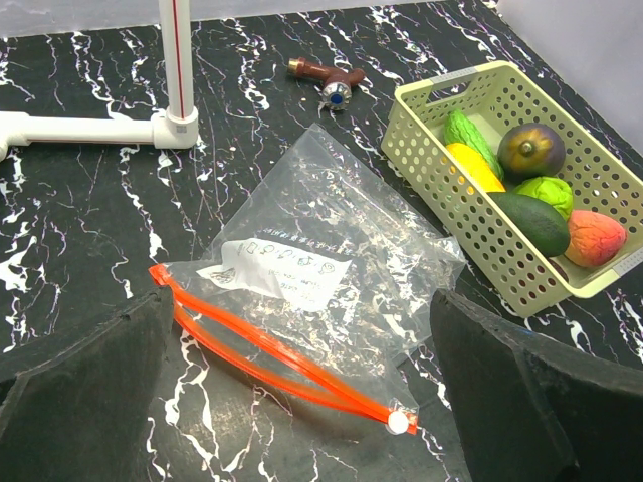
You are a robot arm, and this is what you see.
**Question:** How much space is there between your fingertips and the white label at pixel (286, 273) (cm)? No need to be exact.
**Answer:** 19 cm

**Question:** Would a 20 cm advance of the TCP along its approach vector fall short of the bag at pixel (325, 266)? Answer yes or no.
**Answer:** No

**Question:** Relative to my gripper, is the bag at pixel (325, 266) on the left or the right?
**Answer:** Right

